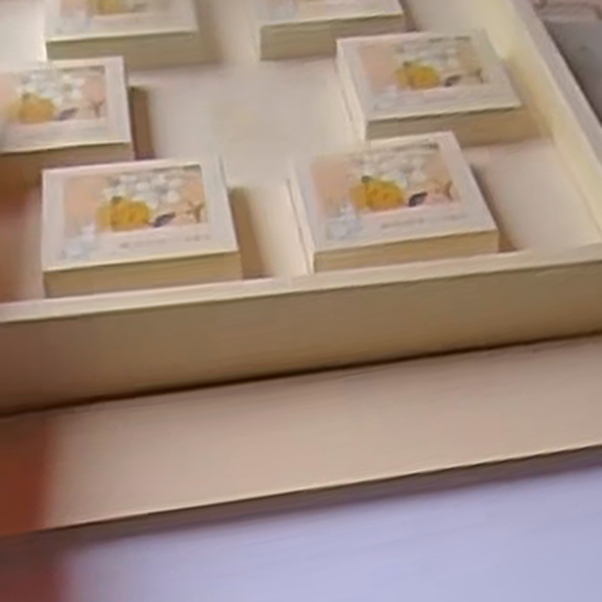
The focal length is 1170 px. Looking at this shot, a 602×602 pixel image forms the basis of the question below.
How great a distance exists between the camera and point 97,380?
1.728 ft

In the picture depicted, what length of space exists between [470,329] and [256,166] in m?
0.150

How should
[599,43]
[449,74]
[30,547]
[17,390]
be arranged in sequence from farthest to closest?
[599,43], [449,74], [17,390], [30,547]

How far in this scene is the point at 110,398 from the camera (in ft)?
1.723

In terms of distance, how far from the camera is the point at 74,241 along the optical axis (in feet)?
1.734

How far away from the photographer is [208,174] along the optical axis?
57.5 centimetres

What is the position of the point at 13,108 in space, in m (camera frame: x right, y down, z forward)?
(-0.148, -0.099, 0.622)

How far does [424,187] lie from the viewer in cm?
56.1

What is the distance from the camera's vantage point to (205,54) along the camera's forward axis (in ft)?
2.257

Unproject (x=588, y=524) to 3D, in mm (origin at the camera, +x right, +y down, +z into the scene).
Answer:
(119, 92, 474)

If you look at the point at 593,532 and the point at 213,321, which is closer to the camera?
the point at 593,532

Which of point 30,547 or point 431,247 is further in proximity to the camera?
point 431,247

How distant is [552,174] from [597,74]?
156 millimetres

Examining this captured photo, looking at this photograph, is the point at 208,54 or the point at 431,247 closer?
the point at 431,247

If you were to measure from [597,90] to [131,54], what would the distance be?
0.285 metres

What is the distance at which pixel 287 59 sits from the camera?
683mm

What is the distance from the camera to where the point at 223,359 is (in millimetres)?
532

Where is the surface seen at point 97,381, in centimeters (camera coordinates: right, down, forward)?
(-9.0, 3.6, 52.7)

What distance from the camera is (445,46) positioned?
2.165ft

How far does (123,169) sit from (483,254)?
179mm

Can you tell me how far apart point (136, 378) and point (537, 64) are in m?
0.284

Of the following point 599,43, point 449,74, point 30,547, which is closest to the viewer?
point 30,547

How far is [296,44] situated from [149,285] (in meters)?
0.223
